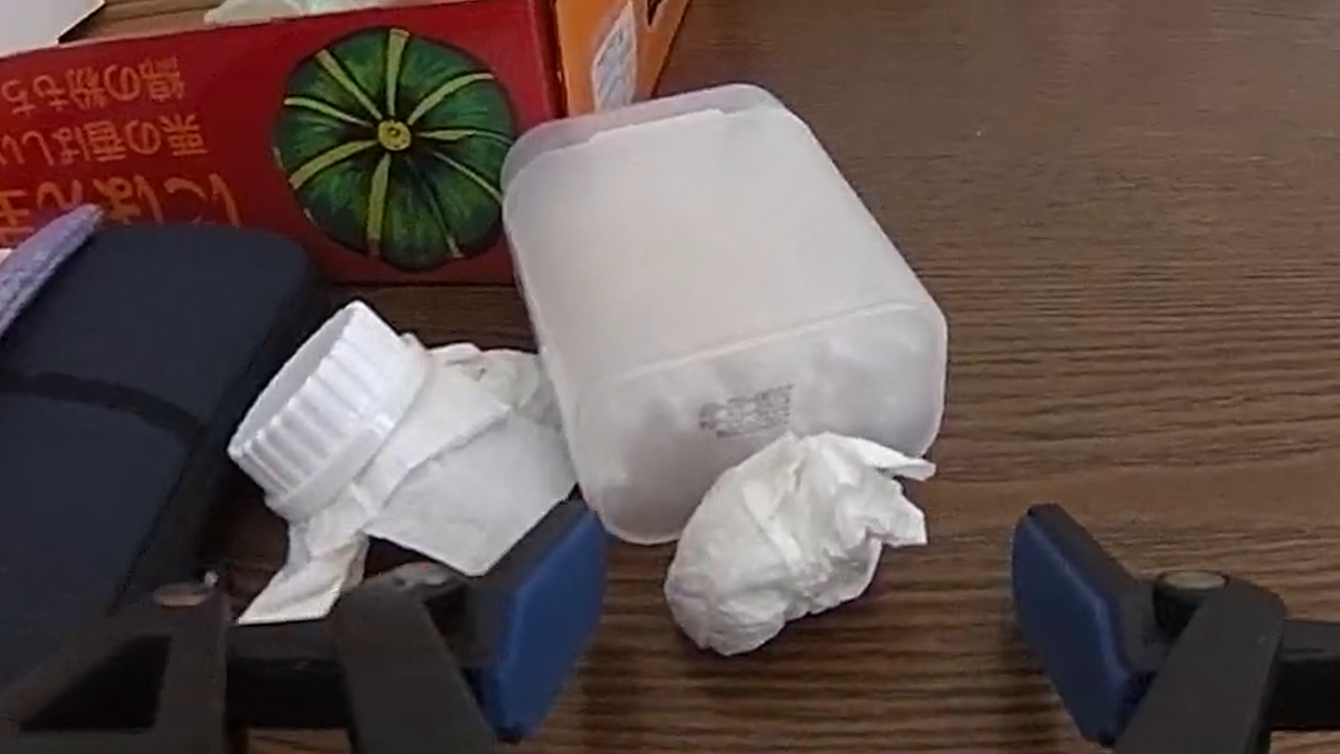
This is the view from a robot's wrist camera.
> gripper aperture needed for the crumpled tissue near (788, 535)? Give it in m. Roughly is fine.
It measures about 0.03 metres.
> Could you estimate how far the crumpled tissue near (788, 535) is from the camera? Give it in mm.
About 159 millimetres.
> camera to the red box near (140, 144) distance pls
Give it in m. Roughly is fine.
0.23 metres from the camera.
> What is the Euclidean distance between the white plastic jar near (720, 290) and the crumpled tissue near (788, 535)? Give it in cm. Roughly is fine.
It's about 4 centimetres.
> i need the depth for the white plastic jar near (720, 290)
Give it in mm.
181 millimetres.
